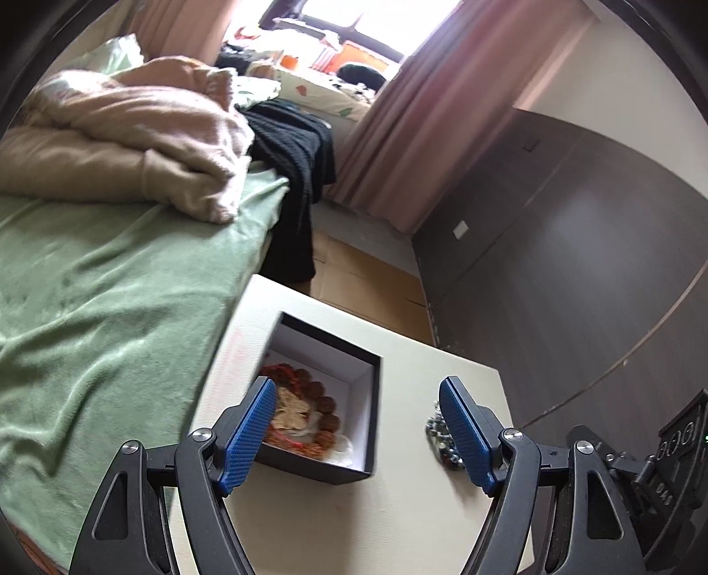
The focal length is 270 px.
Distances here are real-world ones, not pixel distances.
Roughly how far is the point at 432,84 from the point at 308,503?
62.71 inches

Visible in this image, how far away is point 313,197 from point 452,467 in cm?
105.7

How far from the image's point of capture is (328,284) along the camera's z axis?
1065 mm

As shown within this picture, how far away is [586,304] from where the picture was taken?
564 mm

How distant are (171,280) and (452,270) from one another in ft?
3.931

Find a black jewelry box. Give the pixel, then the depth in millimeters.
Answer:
(363,424), 212 millimeters

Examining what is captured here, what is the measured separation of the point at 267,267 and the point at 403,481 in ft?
2.286

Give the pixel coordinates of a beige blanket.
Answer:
[133,132]

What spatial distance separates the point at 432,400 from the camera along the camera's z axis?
0.322 meters

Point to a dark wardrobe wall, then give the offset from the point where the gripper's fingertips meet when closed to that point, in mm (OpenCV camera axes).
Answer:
[575,265], offset (673, -166, 497)

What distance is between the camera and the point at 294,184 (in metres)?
0.571

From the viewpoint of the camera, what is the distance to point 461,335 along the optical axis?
102.5 centimetres

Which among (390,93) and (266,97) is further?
(390,93)

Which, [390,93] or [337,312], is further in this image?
[390,93]

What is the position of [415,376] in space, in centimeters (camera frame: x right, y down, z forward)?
(7.6, 8.8, 33.6)

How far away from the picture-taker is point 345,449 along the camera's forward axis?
0.207 metres

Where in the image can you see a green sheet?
[88,310]

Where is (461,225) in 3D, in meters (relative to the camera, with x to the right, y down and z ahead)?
(0.540, -0.422, 1.276)

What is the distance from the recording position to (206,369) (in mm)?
224

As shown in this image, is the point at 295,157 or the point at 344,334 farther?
the point at 295,157

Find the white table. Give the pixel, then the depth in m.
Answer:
(398,522), 0.193 m

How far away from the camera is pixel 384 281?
50.16 inches

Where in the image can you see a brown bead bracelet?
(325, 398)
